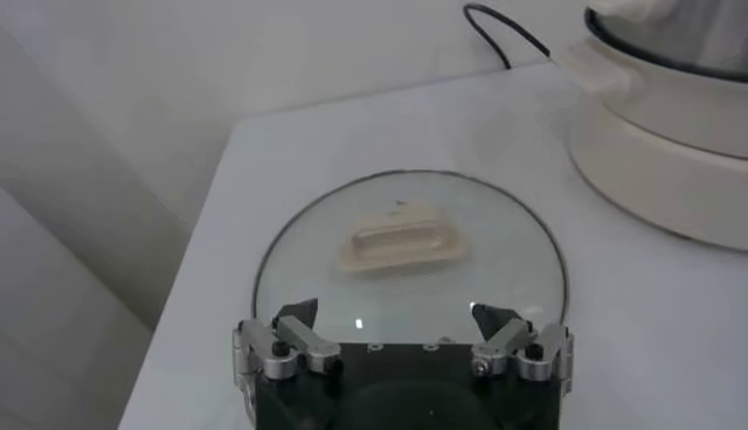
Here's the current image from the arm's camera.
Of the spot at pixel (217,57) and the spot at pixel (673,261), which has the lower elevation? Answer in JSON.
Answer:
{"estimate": "spot at pixel (673,261)"}
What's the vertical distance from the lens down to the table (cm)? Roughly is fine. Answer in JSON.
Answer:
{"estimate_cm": 28}
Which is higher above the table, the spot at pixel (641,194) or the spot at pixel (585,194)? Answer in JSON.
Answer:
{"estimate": "spot at pixel (641,194)"}
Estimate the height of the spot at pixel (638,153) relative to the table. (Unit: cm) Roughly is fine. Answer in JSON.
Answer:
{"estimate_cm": 7}
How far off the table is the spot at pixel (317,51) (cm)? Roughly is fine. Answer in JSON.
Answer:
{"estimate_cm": 8}
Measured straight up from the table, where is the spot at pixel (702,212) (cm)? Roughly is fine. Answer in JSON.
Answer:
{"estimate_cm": 4}
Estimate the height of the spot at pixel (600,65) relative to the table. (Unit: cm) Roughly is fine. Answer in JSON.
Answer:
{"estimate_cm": 13}
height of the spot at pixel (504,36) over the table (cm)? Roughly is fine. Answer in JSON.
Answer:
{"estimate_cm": 5}
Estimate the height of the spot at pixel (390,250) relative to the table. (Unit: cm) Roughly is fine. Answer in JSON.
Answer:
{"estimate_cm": 4}
